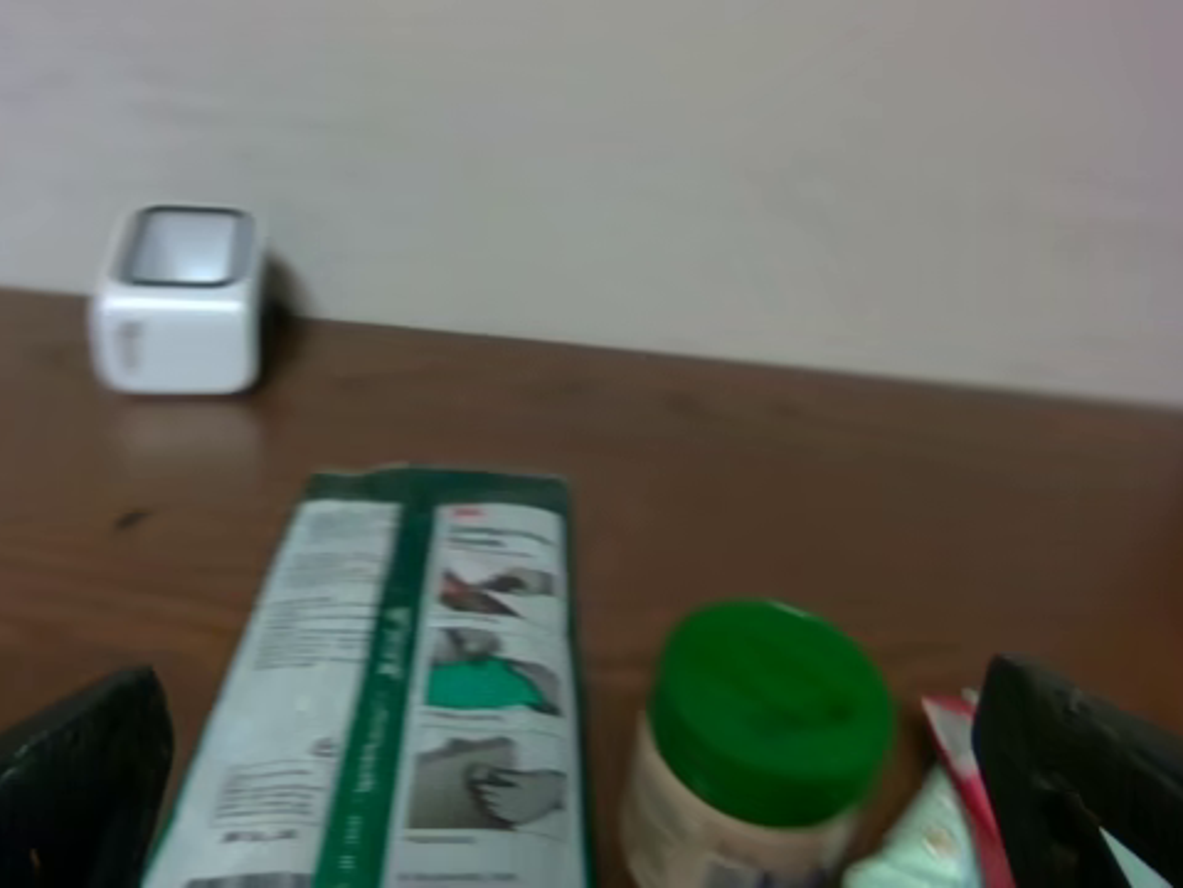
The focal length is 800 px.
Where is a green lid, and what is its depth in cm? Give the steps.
Position in the image: (772, 714)
Endpoints: (659, 669), (882, 762)
Size in the image = √((882 - 659)² + (762 - 669)²) = 242 px
Physical size ≈ 6.2 cm
Distance from the camera = focal length × physical size / size in the image = 800 × 6.2 / 242 = 20.5 cm
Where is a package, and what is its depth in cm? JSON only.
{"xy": [388, 765], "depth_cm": 26.1}
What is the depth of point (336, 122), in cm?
55.4
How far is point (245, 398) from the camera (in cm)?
49.7
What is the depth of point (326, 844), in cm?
23.7
